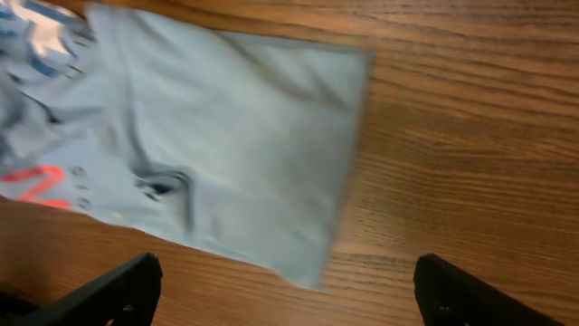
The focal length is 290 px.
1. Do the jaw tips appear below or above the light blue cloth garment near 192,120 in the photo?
below
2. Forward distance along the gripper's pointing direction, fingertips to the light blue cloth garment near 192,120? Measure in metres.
0.159
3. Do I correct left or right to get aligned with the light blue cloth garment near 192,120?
left
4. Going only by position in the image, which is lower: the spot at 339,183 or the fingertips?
the fingertips
